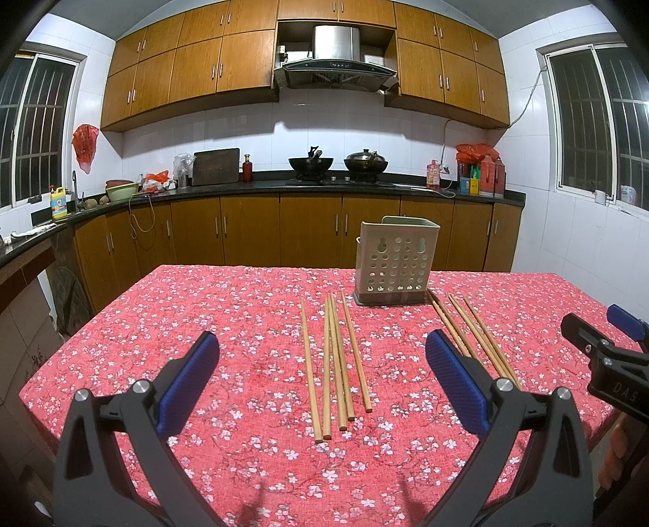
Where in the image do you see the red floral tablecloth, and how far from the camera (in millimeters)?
[202, 304], 395 millimeters

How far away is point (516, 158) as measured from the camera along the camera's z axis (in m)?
1.514

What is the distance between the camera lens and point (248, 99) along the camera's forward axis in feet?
5.091

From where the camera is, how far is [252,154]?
183.8cm

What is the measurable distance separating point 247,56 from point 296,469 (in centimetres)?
203.1

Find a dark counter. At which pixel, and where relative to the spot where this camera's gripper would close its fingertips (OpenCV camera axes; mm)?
(324,187), offset (7, -493, 1297)

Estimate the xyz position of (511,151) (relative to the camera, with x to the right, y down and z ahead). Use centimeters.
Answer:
(165.8, -99.9, 156.5)

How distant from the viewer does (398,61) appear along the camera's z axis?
4.318 feet

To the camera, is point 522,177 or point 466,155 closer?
point 522,177

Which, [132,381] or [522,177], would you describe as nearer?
[132,381]

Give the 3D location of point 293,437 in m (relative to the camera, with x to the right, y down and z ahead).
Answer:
(-0.027, 0.155, 0.183)

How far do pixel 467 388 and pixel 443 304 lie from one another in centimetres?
38.8

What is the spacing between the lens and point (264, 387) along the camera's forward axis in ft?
0.787

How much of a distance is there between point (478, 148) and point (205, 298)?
2.355 metres

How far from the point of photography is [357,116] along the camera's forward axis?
70.20 inches

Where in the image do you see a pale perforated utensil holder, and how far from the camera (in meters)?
[395,261], 0.390 meters

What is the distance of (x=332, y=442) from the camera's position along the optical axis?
179 mm

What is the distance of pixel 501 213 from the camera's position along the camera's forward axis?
154.7 cm

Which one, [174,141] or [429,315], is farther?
[174,141]

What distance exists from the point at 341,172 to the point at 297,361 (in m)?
1.870
